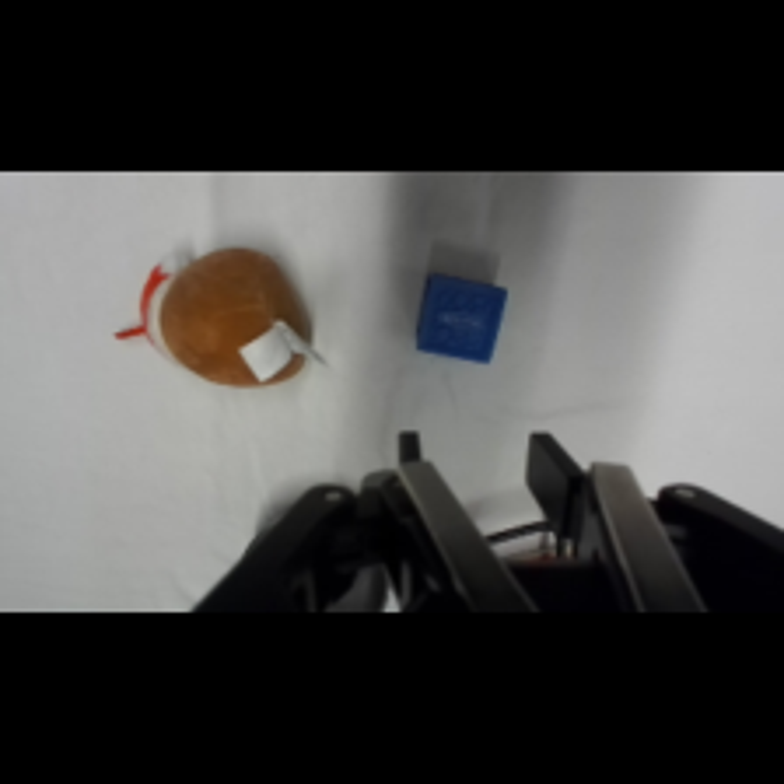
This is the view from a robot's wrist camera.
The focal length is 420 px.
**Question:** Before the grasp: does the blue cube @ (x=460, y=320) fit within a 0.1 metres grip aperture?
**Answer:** yes

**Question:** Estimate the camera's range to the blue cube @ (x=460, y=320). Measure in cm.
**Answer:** around 30.4 centimetres

